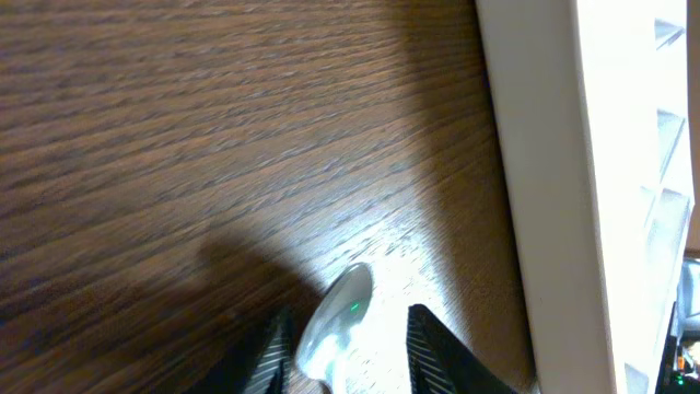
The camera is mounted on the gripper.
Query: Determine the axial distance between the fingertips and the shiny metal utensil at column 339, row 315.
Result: 8 millimetres from the fingertips.
